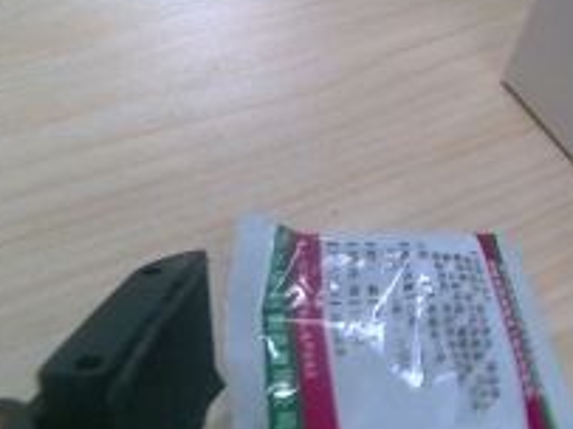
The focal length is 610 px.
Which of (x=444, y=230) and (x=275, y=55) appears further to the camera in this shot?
(x=275, y=55)

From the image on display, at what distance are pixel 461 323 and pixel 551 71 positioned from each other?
0.290 feet

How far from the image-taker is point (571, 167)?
0.187 m

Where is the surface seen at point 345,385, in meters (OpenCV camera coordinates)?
(0.013, 0.038, 0.134)

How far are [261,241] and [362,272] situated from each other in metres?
0.027

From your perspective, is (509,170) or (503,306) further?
(509,170)

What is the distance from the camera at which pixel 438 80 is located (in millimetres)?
207

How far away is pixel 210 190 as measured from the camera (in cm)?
17.2

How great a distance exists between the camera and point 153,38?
20.6cm

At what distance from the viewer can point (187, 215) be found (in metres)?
0.167

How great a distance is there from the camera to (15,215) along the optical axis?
0.163m

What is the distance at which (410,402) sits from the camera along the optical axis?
0.435 ft

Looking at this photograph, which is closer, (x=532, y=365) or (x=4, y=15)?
(x=532, y=365)

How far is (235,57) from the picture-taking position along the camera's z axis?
20.5 centimetres

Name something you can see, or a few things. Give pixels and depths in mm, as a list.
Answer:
- white sachet (402, 351): 140 mm

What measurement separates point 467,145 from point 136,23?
114 mm

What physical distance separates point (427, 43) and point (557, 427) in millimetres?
139

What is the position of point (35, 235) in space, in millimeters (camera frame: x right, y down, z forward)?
(-62, 6, 160)
